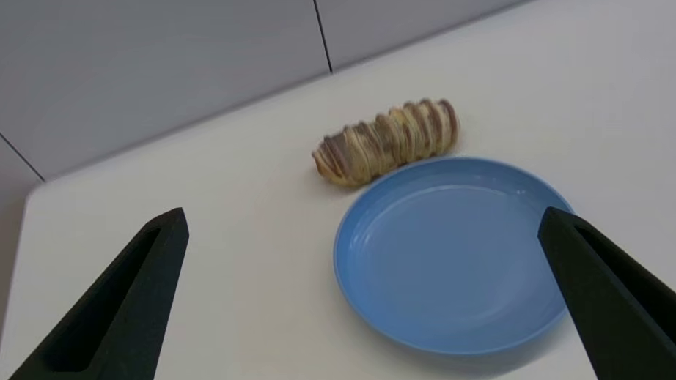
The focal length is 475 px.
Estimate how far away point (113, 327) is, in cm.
8.1
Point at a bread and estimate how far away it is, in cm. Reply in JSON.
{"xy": [387, 142], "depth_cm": 46.7}
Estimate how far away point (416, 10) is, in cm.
60.3
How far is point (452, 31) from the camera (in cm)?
63.6
